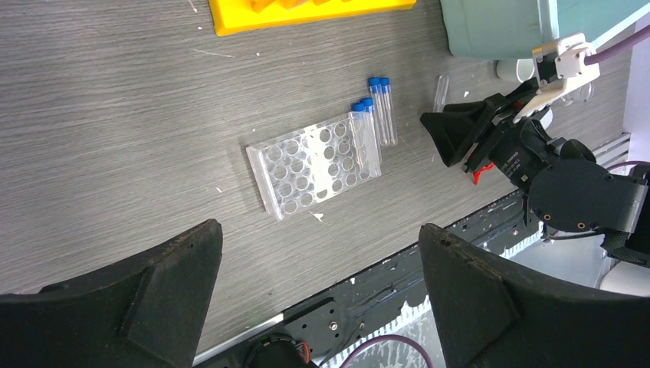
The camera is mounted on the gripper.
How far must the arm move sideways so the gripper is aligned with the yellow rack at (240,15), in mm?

left: 72 millimeters

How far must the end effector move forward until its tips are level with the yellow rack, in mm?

221 millimeters

